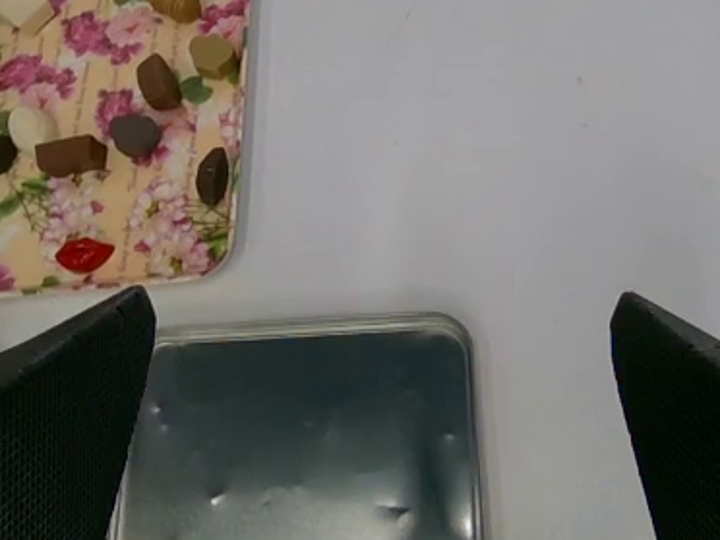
To reach the floral tray @ <140, 235>, the lid would have to move horizontally in the image, toward the left.
For the lid versus the floral tray @ <140, 235> in the camera frame, the vertical direction is down.
